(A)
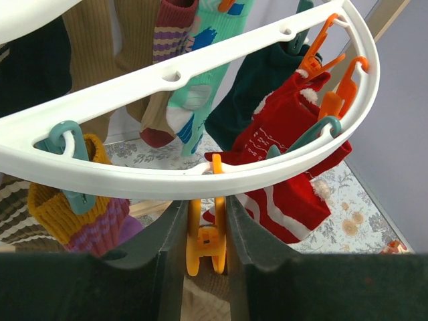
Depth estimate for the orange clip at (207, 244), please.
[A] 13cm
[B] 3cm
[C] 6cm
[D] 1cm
A
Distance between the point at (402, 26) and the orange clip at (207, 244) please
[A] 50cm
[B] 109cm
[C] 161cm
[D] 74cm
D
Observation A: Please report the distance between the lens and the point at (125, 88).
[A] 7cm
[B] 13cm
B
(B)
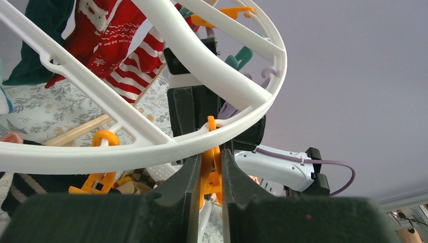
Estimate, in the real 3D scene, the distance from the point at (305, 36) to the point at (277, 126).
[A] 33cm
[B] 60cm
A
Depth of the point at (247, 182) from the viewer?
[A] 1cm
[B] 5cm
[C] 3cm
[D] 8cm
D
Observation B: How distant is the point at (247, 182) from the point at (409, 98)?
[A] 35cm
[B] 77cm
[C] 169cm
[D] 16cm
B
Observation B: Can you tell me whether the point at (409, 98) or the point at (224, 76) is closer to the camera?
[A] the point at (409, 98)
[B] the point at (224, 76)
B
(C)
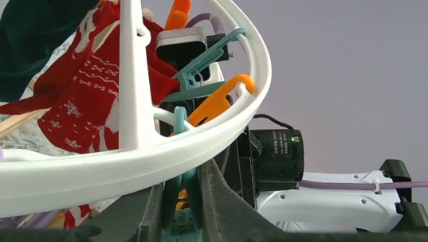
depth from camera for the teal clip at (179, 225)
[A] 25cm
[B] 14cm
B
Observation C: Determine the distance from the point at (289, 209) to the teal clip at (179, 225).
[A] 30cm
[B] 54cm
A
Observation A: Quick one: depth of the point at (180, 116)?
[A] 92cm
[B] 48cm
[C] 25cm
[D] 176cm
B
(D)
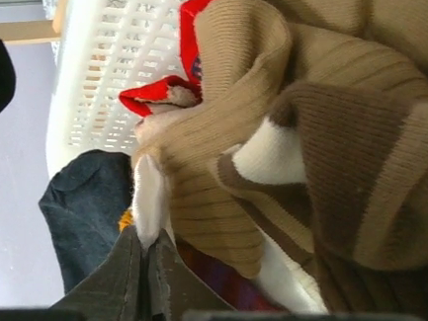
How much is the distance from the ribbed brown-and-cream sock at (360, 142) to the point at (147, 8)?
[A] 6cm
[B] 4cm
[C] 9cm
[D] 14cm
D
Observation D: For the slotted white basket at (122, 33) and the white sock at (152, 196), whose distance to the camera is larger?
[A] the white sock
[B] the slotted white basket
B
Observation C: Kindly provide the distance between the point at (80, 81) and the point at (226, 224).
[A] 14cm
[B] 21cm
B
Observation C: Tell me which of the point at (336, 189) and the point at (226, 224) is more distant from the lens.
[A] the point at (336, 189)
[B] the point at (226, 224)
A
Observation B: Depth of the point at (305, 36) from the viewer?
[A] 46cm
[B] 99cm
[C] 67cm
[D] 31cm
C
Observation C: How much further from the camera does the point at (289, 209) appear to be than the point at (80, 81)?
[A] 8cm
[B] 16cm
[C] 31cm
B
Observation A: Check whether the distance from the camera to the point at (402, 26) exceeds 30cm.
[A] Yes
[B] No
A
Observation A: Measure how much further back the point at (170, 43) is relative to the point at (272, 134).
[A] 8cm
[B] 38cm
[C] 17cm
A
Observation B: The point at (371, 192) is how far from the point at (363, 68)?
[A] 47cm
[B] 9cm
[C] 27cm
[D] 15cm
A
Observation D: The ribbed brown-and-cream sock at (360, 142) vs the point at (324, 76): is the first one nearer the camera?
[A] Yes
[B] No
A
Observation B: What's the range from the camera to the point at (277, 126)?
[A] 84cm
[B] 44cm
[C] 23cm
A
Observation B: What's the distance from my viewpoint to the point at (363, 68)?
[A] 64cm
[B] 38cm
A
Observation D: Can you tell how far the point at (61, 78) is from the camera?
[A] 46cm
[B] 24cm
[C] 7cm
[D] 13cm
B
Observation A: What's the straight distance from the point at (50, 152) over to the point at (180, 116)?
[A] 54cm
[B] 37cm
B
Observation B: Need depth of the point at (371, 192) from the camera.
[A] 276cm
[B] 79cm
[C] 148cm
B
